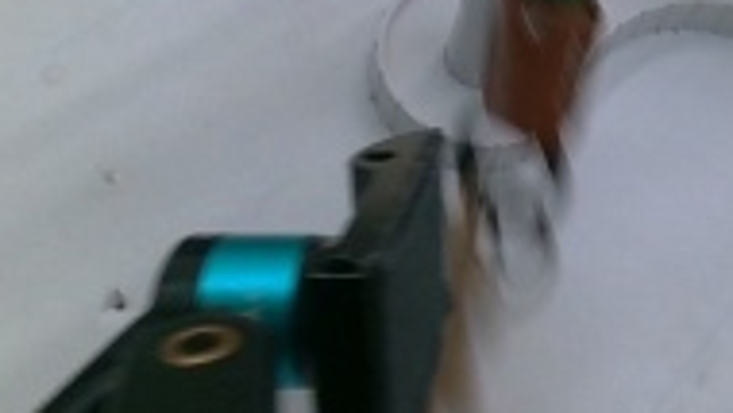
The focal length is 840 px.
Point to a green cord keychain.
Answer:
[542, 63]

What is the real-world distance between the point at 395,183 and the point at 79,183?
0.153 metres

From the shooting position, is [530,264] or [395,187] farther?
[530,264]

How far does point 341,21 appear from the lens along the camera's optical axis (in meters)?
0.251

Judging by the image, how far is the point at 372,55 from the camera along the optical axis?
0.772 ft

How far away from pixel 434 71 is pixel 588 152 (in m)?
0.052

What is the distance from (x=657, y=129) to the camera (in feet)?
0.806

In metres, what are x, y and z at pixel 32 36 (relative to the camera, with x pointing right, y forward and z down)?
(-0.087, 0.243, -0.046)

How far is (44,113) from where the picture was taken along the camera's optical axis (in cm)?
23.6

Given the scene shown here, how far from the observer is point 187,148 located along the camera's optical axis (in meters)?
0.234

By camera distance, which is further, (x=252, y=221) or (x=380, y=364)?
(x=252, y=221)

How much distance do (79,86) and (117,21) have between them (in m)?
0.022

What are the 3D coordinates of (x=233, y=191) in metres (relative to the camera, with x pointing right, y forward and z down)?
(-0.033, 0.231, -0.004)

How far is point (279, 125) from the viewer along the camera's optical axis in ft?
0.781

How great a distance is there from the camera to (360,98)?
9.55 inches

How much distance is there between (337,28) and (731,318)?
0.464 ft

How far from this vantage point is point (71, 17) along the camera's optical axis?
0.808 feet

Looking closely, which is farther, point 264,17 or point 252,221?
point 264,17
